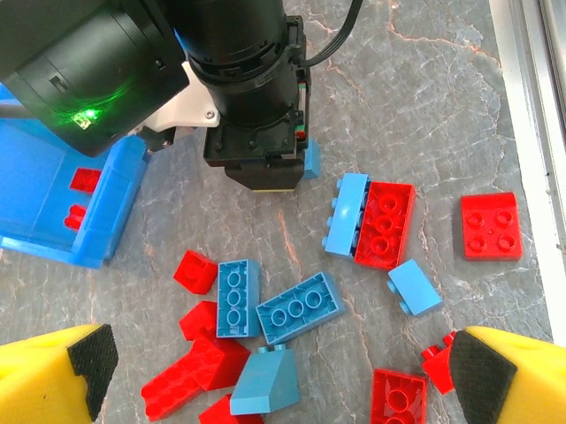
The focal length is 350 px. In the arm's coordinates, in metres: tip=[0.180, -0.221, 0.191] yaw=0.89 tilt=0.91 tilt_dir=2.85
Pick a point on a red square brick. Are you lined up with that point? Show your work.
Red square brick: pixel (491, 226)
Spot straight below the gripper: (401, 342)
Error right in the image ≈ 0.068 m
Error up in the image ≈ 0.070 m
Image right, in the arm's axes = (cos(yaw), sin(yaw)) = (cos(0.89), sin(0.89)) = (0.629, 0.777)
Image up, in the arm's axes = (-sin(yaw), cos(yaw)) = (-0.777, 0.629)
Move = error right * image right + error up * image up = 0.068 * (0.629, 0.777) + 0.070 * (-0.777, 0.629) = (-0.012, 0.097) m
Goal = tip + move = (0.180, -0.221) + (-0.012, 0.097) = (0.168, -0.124) m
Length of the move = sqrt((-0.012)^2 + 0.097^2) = 0.098 m
Lined up (within 0.02 m)? 0.098 >= 0.02, so no
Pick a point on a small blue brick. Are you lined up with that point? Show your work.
Small blue brick: pixel (415, 286)
Spot straight below the gripper: (401, 342)
Error right in the image ≈ 0.018 m
Error up in the image ≈ 0.034 m
Image right, in the arm's axes = (cos(yaw), sin(yaw)) = (cos(0.89), sin(0.89)) = (0.629, 0.777)
Image up, in the arm's axes = (-sin(yaw), cos(yaw)) = (-0.777, 0.629)
Move = error right * image right + error up * image up = 0.018 * (0.629, 0.777) + 0.034 * (-0.777, 0.629) = (-0.015, 0.035) m
Goal = tip + move = (0.180, -0.221) + (-0.015, 0.035) = (0.165, -0.186) m
Length of the move = sqrt((-0.015)^2 + 0.035^2) = 0.038 m
Lined up (within 0.02 m)? 0.038 >= 0.02, so no
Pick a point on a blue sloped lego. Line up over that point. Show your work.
Blue sloped lego: pixel (270, 382)
Spot straight below the gripper: (401, 342)
Error right in the image ≈ -0.085 m
Error up in the image ≈ -0.025 m
Image right, in the arm's axes = (cos(yaw), sin(yaw)) = (cos(0.89), sin(0.89)) = (0.629, 0.777)
Image up, in the arm's axes = (-sin(yaw), cos(yaw)) = (-0.777, 0.629)
Move = error right * image right + error up * image up = -0.085 * (0.629, 0.777) + (-0.025) * (-0.777, 0.629) = (-0.034, -0.082) m
Goal = tip + move = (0.180, -0.221) + (-0.034, -0.082) = (0.146, -0.303) m
Length of the move = sqrt((-0.034)^2 + (-0.082)^2) = 0.089 m
Lined up before the move (within 0.02 m)? 0.089 >= 0.02, so no
